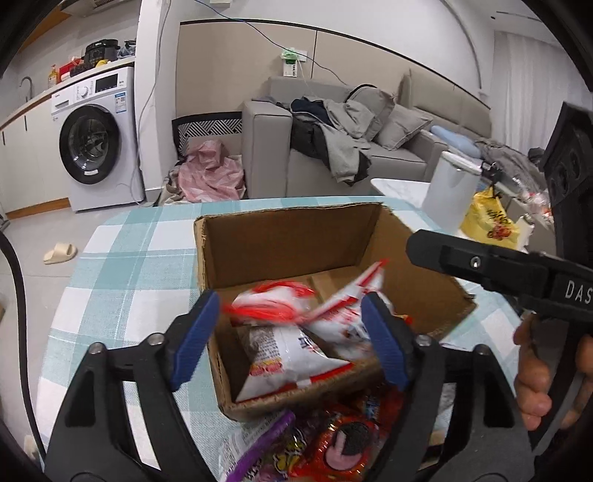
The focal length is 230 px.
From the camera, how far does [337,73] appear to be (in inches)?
74.06

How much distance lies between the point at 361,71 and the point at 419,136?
0.948m

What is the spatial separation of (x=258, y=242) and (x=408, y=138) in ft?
6.491

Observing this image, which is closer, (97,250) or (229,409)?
(229,409)

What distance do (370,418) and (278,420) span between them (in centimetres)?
10.7

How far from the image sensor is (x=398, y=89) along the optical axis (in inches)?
82.03

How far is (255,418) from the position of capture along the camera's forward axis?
0.130 metres

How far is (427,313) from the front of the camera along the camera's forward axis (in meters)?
0.225

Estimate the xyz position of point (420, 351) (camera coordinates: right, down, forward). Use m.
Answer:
(0.050, 0.045, 0.068)

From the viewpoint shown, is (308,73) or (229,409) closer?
(229,409)

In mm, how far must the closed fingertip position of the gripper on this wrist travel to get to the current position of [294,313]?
74

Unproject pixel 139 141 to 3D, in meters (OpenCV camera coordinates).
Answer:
(-1.105, -0.667, 1.308)

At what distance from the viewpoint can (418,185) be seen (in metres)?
1.094

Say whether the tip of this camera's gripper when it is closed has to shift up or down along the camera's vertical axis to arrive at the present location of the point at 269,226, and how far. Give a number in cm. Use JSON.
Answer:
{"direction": "up", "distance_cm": 4.2}

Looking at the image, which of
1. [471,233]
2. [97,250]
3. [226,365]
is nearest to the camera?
[226,365]

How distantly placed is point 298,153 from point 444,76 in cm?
268.6

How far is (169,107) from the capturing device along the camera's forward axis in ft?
5.111

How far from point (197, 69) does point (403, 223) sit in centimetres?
221.5

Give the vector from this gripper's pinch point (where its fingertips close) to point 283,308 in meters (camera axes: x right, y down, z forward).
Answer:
(-0.006, 0.033, 0.064)

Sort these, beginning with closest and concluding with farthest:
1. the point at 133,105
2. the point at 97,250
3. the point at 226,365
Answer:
the point at 226,365
the point at 97,250
the point at 133,105

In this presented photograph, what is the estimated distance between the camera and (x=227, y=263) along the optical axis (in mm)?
279

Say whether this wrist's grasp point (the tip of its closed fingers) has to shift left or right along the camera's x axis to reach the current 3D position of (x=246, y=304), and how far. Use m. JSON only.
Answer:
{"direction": "left", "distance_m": 0.040}

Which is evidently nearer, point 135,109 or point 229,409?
point 229,409

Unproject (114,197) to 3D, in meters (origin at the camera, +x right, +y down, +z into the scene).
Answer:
(-1.416, -0.285, 1.419)

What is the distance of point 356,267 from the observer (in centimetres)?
35.7

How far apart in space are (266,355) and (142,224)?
0.407 m

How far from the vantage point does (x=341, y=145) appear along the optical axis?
4.452ft
